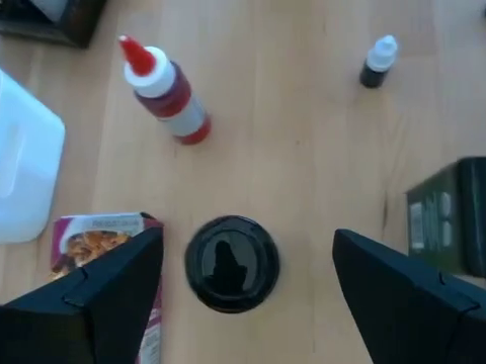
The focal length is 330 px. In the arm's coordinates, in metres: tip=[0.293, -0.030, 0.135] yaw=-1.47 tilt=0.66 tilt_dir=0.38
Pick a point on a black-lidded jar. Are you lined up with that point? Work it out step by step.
Black-lidded jar: pixel (232, 264)
Going straight down, the gripper lands at: (258, 251)
Error right in the picture ≈ -0.012 m
Error up in the picture ≈ -0.006 m
Picture right, in the arm's axes = (cos(yaw), sin(yaw)) = (cos(-1.47), sin(-1.47)) = (0.101, -0.995)
Picture up, in the arm's axes = (-sin(yaw), cos(yaw)) = (0.995, 0.101)
Move = error right × picture right + error up × picture up = -0.012 × (0.101, -0.995) + (-0.006) × (0.995, 0.101) = (-0.007, 0.011) m
Goal = tip + move = (0.293, -0.030) + (-0.007, 0.011) = (0.286, -0.019) m
Length of the move = √((-0.007)² + 0.011²) = 0.013 m
Lined up (within 0.02 m)? 0.013 < 0.02, so yes
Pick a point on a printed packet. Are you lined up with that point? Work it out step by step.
Printed packet: pixel (97, 243)
Going straight down, the gripper lands at: (258, 251)
Error right in the picture ≈ -0.121 m
Error up in the picture ≈ 0.012 m
Picture right, in the arm's axes = (cos(yaw), sin(yaw)) = (cos(-1.47), sin(-1.47)) = (0.101, -0.995)
Picture up, in the arm's axes = (-sin(yaw), cos(yaw)) = (0.995, 0.101)
Move = error right × picture right + error up × picture up = -0.121 × (0.101, -0.995) + 0.012 × (0.995, 0.101) = (0.000, 0.122) m
Goal = tip + move = (0.293, -0.030) + (0.000, 0.122) = (0.293, 0.092) m
Length of the move = √(0.000² + 0.122²) = 0.122 m
Lined up (within 0.02 m)? 0.122 ≥ 0.02, so no
